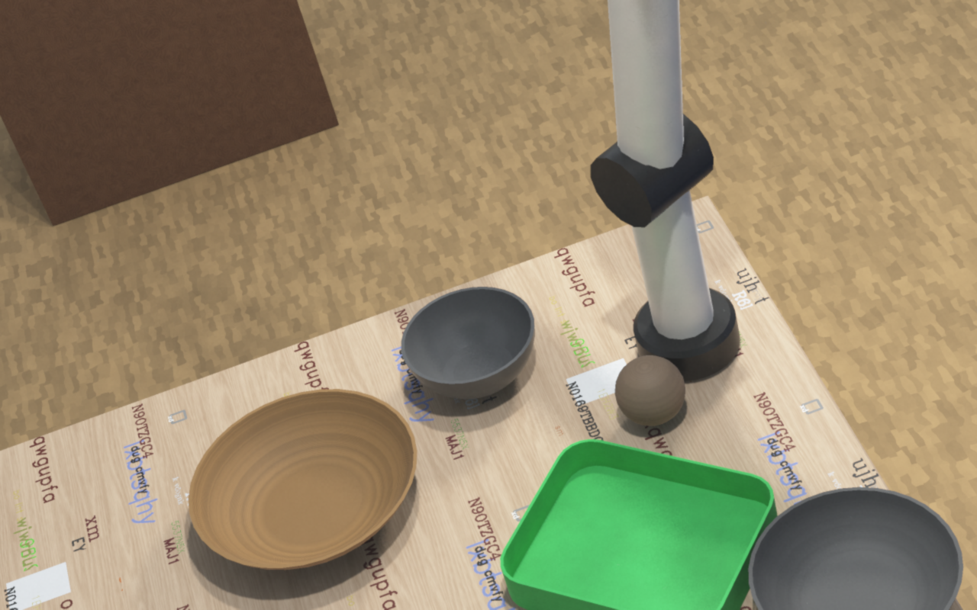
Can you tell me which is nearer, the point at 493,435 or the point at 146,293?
the point at 493,435

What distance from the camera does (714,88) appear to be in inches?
129.39

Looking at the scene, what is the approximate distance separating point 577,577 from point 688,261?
10.49 inches

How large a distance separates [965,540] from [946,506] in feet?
0.194

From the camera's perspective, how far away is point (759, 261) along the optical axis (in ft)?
9.755

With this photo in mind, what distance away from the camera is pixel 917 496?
259.9cm

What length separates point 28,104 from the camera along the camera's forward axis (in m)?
3.237

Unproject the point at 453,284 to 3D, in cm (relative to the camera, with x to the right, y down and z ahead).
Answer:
(-5.3, -3.1, 308.0)

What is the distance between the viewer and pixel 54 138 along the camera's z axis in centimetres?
328.9

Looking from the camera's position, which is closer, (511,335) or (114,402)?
(511,335)

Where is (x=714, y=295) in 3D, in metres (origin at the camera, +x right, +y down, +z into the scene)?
(0.188, -0.008, 1.712)

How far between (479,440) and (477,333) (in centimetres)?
11.7

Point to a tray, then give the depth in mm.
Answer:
(636, 533), 1586 mm

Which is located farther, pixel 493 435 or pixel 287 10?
pixel 287 10

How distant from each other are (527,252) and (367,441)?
4.633 ft

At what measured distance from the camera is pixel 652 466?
5.294ft

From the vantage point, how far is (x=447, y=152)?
130.44 inches

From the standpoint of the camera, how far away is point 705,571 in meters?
1.545
